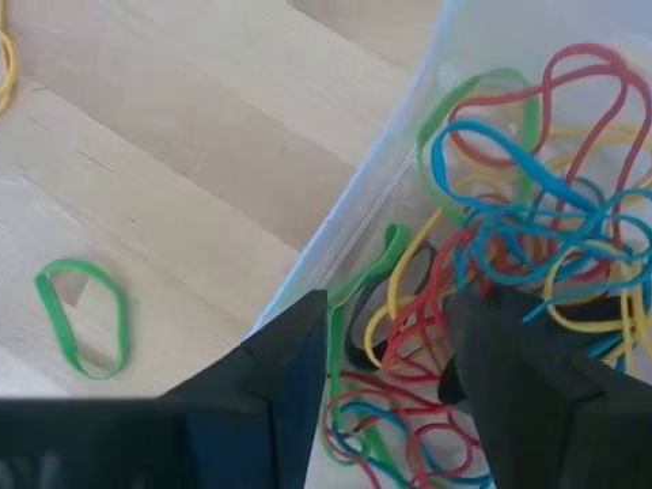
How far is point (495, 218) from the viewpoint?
16.1 centimetres

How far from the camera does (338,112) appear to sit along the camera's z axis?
198 mm

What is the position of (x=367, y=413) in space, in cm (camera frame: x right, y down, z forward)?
(1.9, 7.8, 20.2)

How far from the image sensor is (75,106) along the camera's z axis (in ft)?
0.748

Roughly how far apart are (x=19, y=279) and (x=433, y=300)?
224 mm

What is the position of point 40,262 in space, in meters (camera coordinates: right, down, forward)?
(-0.153, 0.010, 0.245)

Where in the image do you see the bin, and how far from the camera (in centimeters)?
[364, 190], 19.9 centimeters

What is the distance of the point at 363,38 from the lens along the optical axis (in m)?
0.191

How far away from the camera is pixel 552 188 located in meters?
0.157

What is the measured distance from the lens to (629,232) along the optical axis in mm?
165

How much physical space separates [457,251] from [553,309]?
0.132ft

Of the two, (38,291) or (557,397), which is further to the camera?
(38,291)

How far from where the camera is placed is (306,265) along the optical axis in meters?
0.210

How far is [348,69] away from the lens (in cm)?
19.4

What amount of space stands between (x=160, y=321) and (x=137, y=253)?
37 millimetres

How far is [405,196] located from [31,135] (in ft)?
0.640

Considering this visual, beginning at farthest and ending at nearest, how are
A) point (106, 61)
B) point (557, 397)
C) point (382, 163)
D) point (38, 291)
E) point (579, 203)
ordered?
point (38, 291), point (106, 61), point (382, 163), point (579, 203), point (557, 397)

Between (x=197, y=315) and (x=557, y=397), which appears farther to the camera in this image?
(x=197, y=315)
